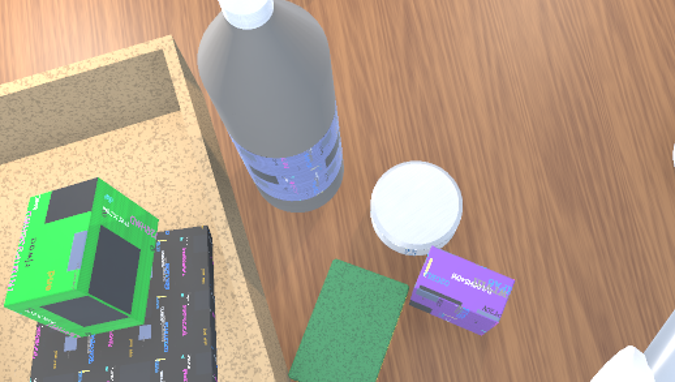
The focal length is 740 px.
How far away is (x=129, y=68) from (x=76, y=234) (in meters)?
0.16

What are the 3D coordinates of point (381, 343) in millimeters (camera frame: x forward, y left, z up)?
(635, -38, -133)

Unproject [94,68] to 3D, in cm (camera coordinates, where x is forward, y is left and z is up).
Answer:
(63.2, 20.0, 10.0)

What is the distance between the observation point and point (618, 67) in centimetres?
74.1

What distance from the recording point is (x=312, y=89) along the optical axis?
1.608 ft

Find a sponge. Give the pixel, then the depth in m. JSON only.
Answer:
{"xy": [349, 333], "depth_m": 0.639}

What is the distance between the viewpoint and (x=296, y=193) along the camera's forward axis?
65.2cm

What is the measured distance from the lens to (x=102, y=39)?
776 millimetres

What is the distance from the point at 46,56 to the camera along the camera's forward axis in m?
0.77

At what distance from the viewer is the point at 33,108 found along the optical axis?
2.171 ft

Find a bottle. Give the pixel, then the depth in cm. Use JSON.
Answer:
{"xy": [274, 91], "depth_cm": 47.6}

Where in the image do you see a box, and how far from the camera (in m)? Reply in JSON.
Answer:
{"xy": [84, 260], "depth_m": 0.553}

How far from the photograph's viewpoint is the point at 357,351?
0.63 metres

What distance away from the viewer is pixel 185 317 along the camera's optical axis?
626mm
